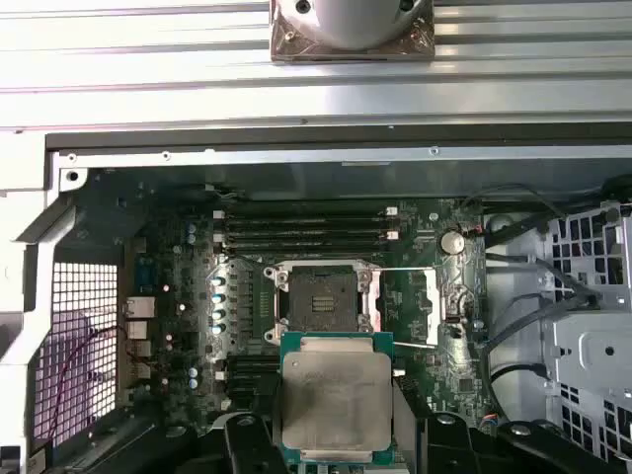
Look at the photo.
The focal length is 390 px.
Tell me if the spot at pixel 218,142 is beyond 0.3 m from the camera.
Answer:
no
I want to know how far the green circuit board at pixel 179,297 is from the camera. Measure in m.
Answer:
0.344 m
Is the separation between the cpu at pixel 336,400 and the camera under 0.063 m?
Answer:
no
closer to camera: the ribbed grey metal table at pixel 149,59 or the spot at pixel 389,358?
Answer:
the spot at pixel 389,358
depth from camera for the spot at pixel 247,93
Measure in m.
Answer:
0.384 m
